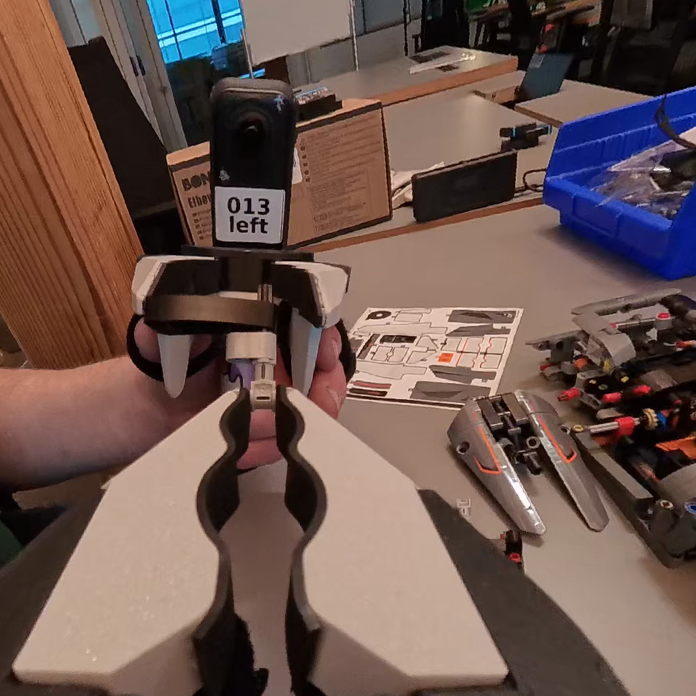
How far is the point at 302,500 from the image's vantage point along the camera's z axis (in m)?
0.101

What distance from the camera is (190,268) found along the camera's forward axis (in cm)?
20.5

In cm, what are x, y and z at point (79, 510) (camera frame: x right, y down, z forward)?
(-4.7, 2.9, 7.8)

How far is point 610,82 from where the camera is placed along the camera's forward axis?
9.036 feet

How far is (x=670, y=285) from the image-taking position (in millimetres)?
505

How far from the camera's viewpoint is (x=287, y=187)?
0.295 meters

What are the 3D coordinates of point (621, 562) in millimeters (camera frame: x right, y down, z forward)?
(136, 113, 266)

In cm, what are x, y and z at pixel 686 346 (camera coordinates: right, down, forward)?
(21.6, 0.7, 37.9)

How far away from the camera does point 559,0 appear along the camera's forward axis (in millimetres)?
5408

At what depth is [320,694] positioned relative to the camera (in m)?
0.212

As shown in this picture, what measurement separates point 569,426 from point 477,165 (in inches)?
17.84

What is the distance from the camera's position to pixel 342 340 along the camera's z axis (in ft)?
0.820

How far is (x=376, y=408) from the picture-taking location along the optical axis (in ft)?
1.343
